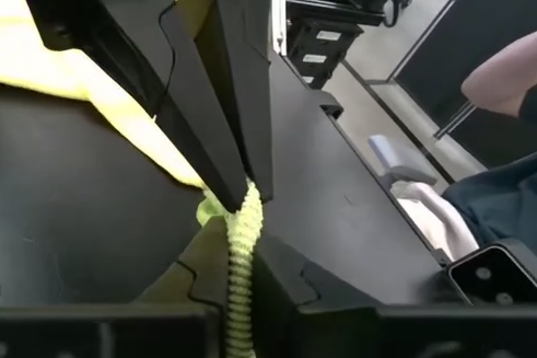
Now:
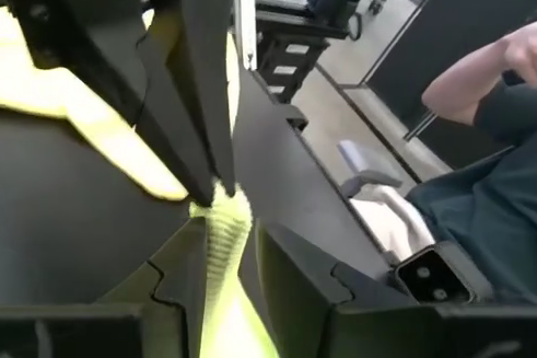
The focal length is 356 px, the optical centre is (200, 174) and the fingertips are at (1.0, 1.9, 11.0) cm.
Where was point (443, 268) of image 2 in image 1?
[510, 269]
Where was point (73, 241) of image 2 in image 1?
[94, 231]
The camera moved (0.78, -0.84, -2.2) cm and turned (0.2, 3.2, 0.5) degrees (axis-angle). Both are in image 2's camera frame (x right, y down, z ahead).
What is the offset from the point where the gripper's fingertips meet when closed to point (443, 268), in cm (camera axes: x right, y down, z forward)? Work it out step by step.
Same point in image 1: (510, 269)
Lens distortion: small
Without the rotation = (510, 269) rotated by (-0.2, -3.2, -0.5) degrees = (478, 264)
Parallax in x = 478 − 443 = 35 px
Pixels from centre = 478 − 200 = 278 px
Depth = (focal length × move right − pixels from centre × move ahead) ÷ parallax = (356 × 0.78 − 278 × (-2.2)) ÷ 35 = (277.68 − (-611.6)) ÷ 35 = 889.28 ÷ 35 = 25.4 cm
Right of the camera ≈ 17.6 cm
Down from the camera ≈ 6.9 cm
From the fingertips = (right, down, depth) − fingertips = (17.6, 6.9, 25.4) − (1.0, 1.9, 11.0) = (16.6, 5.0, 14.4) cm
If I closed now, would that point be between the fingertips? no
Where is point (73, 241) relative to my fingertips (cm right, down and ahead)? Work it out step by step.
Same point in image 1: (94, 231)
Lens distortion: small
Without the rotation = (94, 231) rotated by (-0.2, -3.2, -0.5) degrees = (72, 234)
Parallax in y = 234 − 241 = -7 px, too small to triangulate
Depth by eye ≈ 22.9 cm
Right of the camera = (x − centre x) × depth ÷ focal length = (73 − 200) × 22.9 ÷ 356 = -8.2 cm
Down from the camera = (y − centre y) × depth ÷ focal length = (241 − 174) × 22.9 ÷ 356 = 4.3 cm
From the fingertips = (right, down, depth) − fingertips = (-8.2, 4.3, 22.9) − (1.0, 1.9, 11.0) = (-9.2, 2.4, 11.9) cm
If I closed now, would that point be between the fingertips? no
